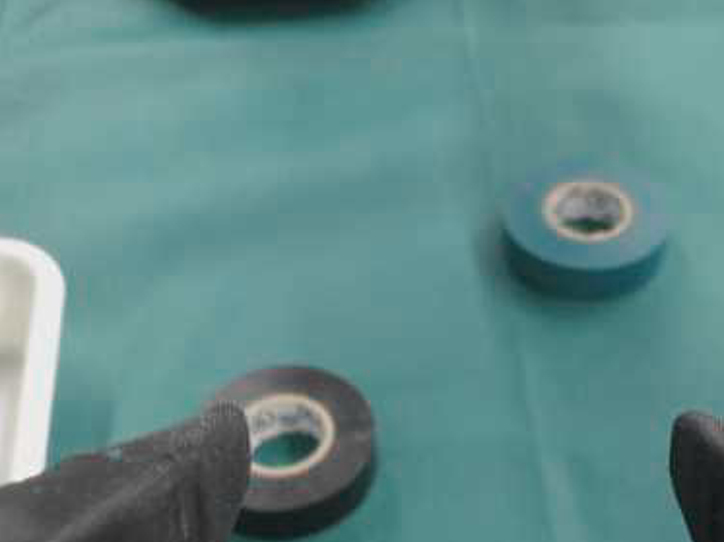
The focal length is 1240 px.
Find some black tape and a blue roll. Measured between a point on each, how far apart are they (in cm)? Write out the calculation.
Black tape: pixel (305, 496), depth ~ 42.6 cm
Blue roll: pixel (587, 224), depth ~ 53.0 cm
Gap across the image ~ 15.3 cm
Depth gap = 53.0 - 42.6 = 10.4 cm
Total distance = sqrt(gap across the image**2 + depth gap**2) = sqrt(15.3**2 + 10.4**2) = 18.5 cm
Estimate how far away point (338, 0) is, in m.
0.663
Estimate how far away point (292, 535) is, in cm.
43.4
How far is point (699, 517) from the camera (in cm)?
15.4
